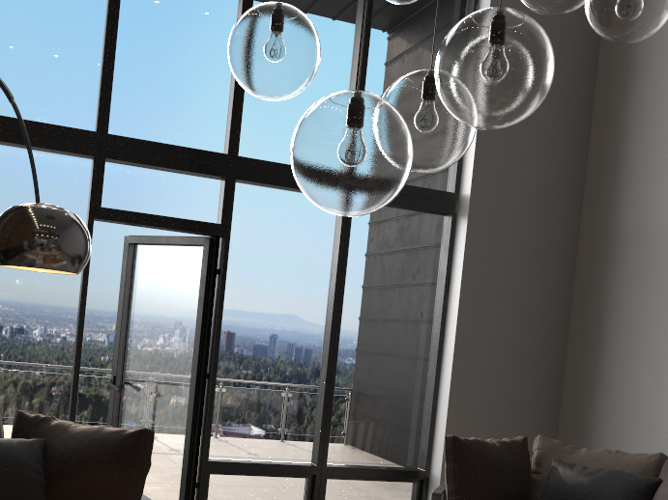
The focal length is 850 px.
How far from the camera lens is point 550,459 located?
16.7 ft

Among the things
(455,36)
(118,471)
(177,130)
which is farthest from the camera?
(177,130)

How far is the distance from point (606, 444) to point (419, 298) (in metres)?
1.67

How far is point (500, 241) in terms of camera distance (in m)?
6.25

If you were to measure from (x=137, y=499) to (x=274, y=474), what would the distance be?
2.25 meters

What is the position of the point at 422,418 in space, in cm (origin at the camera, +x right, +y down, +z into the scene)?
(67, 126, 624)

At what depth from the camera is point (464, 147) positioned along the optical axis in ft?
6.64

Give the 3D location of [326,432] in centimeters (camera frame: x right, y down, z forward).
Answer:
(-5, 128, 584)

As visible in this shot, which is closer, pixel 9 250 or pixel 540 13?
pixel 540 13

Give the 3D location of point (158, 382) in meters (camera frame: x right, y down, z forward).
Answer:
(-1.24, 0.93, 5.85)

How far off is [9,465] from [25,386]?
186 centimetres

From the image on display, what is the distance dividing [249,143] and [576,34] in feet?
8.54

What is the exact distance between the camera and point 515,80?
1700mm

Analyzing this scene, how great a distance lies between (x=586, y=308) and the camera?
6.29 meters

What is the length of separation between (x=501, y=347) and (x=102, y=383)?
544 centimetres

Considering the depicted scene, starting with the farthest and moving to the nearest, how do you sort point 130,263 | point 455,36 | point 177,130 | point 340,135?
point 130,263 > point 177,130 > point 455,36 > point 340,135

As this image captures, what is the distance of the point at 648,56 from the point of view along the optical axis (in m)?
6.13

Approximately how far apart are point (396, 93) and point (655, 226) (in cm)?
427

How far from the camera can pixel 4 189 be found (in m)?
5.28

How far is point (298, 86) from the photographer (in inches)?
86.9

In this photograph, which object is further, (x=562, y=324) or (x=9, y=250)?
(x=562, y=324)

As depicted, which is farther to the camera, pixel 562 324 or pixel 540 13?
pixel 562 324

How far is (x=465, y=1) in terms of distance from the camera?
6.57m
